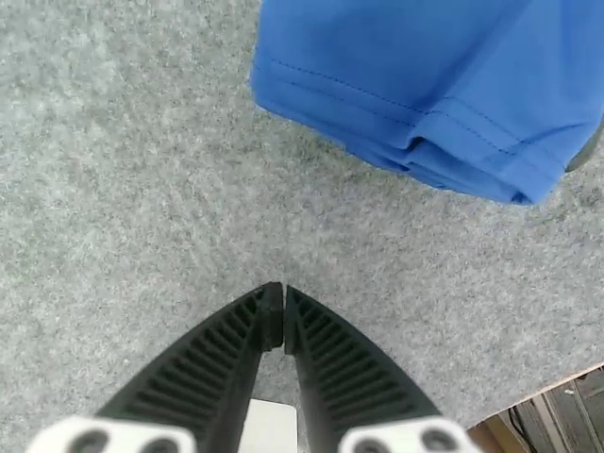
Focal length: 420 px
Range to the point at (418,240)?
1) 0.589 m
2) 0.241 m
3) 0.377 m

2

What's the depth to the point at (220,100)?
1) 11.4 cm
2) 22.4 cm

2

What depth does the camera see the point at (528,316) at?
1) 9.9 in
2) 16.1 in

1

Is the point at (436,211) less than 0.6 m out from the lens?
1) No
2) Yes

2

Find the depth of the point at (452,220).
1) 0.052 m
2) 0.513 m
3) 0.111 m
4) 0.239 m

4

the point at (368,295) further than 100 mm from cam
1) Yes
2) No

1

